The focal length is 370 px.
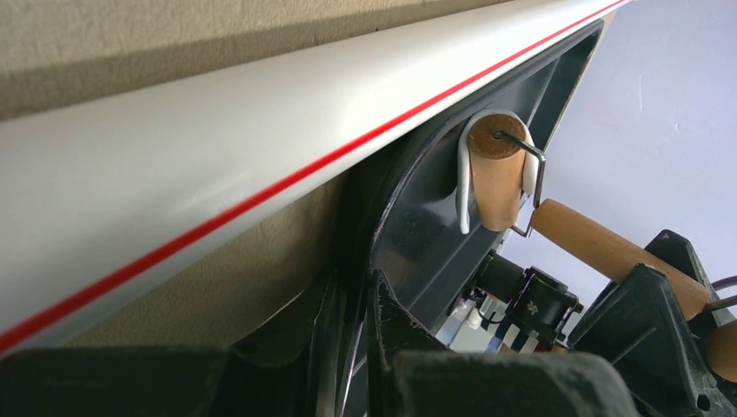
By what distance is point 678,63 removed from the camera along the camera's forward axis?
0.574 m

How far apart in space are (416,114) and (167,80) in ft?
0.172

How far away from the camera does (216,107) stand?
5.6 centimetres

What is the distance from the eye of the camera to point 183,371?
32mm

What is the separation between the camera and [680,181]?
25.36 inches

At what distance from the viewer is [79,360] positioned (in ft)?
0.107

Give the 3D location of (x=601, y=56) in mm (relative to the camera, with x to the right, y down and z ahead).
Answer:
(386, -263, 627)

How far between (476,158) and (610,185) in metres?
0.648

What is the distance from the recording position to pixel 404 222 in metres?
0.189

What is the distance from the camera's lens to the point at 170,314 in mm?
91

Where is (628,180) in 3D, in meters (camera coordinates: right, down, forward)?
(0.476, -0.059, 0.692)

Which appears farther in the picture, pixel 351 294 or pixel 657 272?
pixel 657 272

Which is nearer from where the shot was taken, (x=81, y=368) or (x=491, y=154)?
(x=81, y=368)

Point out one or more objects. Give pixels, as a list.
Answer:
- wrapper (462, 186)

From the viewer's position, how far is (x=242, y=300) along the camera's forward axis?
113 mm

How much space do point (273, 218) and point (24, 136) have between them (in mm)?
67

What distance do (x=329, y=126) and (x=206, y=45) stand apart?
0.026 metres

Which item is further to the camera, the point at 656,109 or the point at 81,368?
the point at 656,109
